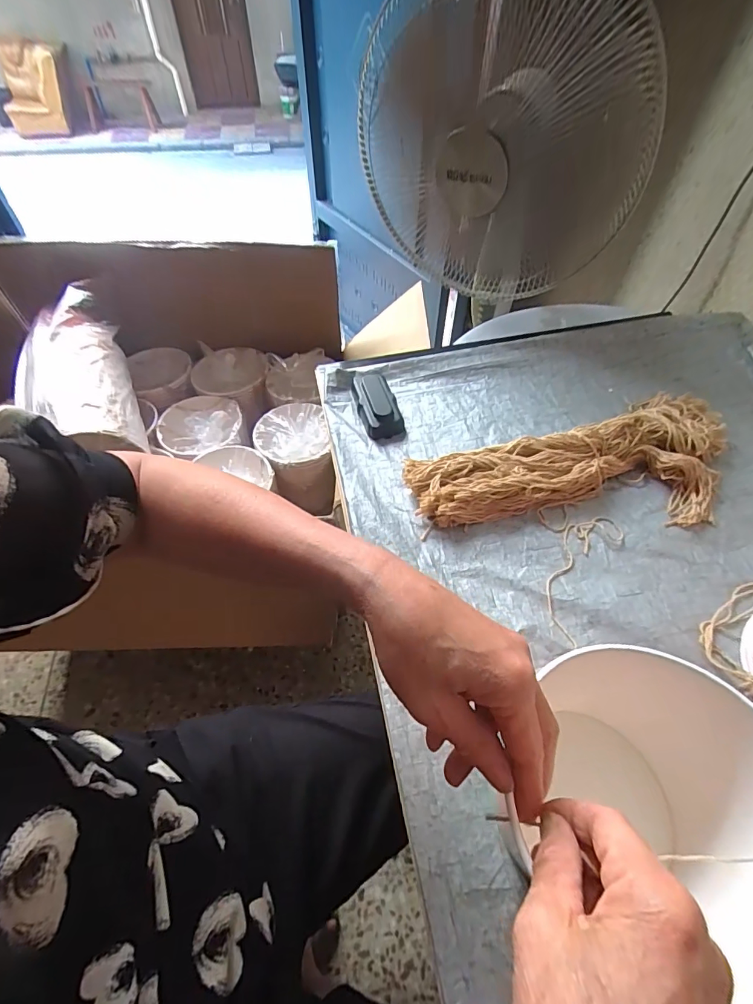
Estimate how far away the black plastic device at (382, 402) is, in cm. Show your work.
Opposite edges: (364, 372), (390, 441)
Real size ≈ 9.9 cm
Size in the image = sqrt((390 - 364)^2 + (441 - 372)^2) = 74 px
Focal length ≈ 440 px
Depth = focal length * real size / size in the image = 440 * 9.9 / 74 = 58.9 cm
